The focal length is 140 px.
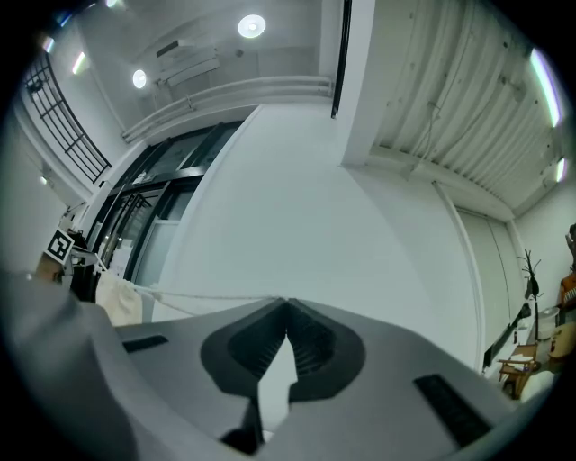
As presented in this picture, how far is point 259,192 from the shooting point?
36.42 inches

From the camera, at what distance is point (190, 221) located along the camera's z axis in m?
0.82

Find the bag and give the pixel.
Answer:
(118, 300)

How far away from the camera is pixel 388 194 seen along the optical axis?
3.020ft

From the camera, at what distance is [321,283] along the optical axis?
0.64 meters

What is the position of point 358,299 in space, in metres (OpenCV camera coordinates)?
(0.341, 0.339, 0.591)

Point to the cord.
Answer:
(208, 296)

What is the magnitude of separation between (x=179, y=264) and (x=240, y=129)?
177.4cm

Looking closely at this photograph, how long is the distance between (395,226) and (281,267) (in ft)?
2.62

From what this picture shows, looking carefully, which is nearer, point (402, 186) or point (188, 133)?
point (402, 186)

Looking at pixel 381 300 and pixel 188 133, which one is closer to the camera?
pixel 381 300

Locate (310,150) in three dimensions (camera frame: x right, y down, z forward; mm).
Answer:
(194, -769, 1182)

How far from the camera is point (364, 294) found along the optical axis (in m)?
0.60

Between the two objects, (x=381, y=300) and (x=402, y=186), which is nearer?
(x=381, y=300)

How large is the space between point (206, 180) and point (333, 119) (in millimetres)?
1996

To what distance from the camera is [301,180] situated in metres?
0.97

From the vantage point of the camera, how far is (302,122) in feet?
5.19

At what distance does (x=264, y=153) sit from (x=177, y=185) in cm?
140.4

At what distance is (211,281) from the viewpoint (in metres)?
0.64
